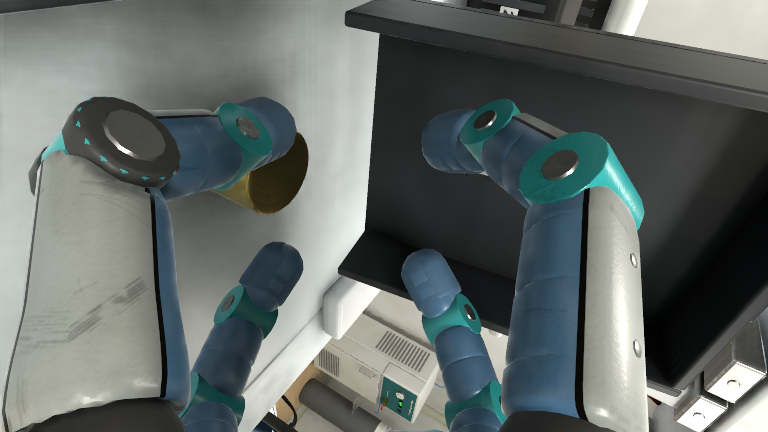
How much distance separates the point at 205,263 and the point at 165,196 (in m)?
0.09

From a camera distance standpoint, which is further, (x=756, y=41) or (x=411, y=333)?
(x=411, y=333)

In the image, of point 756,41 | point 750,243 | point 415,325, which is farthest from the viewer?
point 415,325

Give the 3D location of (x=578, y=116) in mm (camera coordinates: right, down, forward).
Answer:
(59, -30, 129)

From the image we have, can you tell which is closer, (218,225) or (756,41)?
(218,225)

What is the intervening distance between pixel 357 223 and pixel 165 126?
18.8cm

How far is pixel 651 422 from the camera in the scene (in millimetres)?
354

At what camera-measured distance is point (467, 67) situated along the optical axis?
5.27 inches

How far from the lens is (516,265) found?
0.17m

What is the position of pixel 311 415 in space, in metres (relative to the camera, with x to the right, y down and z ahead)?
(-0.643, 1.769, 3.784)

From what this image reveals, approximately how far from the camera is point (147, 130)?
0.06 meters

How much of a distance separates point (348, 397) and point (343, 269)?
13.568 feet

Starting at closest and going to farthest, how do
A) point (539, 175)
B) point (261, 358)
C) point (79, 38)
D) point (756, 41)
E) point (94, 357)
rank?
1. point (94, 357)
2. point (539, 175)
3. point (79, 38)
4. point (261, 358)
5. point (756, 41)

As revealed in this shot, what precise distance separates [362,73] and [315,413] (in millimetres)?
4085

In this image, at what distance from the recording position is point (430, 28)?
0.346ft

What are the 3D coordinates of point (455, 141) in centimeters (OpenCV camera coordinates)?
(1.7, -1.7, 9.9)

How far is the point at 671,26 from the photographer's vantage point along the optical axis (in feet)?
5.42

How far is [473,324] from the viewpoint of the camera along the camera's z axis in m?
0.13

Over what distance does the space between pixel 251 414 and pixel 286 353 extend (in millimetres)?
35

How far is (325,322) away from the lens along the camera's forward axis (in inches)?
10.23

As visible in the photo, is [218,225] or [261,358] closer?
[218,225]

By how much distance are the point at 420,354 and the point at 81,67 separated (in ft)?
11.15

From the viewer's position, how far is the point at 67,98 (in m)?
0.09
